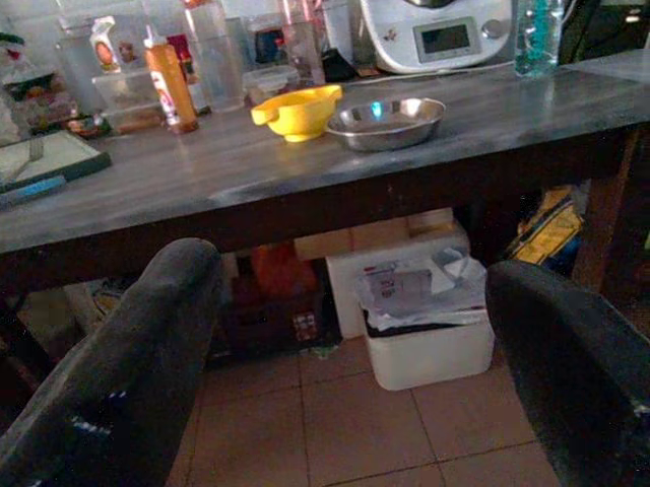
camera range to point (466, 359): 999 mm
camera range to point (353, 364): 1142 mm
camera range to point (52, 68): 884 mm
